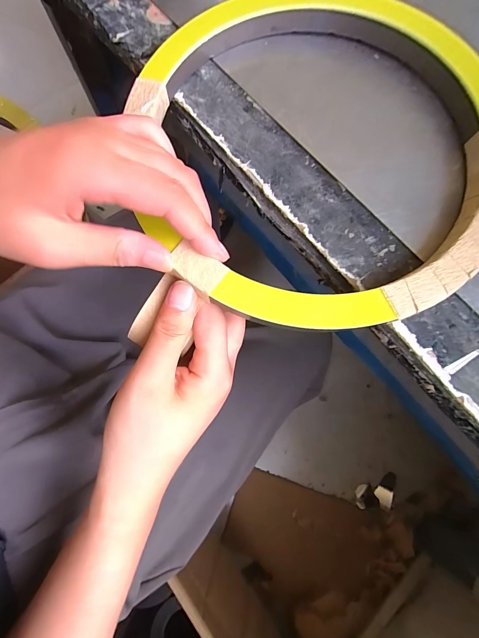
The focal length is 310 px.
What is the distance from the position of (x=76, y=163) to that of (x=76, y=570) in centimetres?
20.8

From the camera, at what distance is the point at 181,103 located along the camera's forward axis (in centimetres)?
20.1

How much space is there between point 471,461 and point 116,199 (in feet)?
1.391

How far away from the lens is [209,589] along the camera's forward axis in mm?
546

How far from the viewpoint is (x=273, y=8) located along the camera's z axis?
19.8cm

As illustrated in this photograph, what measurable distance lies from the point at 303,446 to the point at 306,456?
26 mm

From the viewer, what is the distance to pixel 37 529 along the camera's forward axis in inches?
9.33

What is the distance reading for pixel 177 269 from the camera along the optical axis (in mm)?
162

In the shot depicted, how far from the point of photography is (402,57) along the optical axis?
0.214 m

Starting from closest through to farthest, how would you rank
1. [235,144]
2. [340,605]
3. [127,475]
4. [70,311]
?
[127,475] < [235,144] < [70,311] < [340,605]

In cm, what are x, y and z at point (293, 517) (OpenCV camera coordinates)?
(13.0, 50.7, 84.6)

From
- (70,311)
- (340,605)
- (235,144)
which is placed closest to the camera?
(235,144)

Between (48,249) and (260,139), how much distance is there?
0.148 m

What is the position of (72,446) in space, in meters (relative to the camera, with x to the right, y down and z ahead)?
(-0.149, 0.111, 0.265)

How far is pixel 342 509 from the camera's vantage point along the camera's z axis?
0.862 m

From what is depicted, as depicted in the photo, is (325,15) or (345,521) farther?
(345,521)

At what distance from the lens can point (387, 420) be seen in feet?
3.005

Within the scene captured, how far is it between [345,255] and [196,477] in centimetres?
26.9

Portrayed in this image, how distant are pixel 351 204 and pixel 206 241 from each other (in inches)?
3.91

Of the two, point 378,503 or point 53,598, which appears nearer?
point 53,598

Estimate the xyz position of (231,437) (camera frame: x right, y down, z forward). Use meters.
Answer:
(-0.012, 0.127, 0.345)

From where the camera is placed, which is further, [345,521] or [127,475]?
[345,521]

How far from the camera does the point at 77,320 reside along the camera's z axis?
0.369m
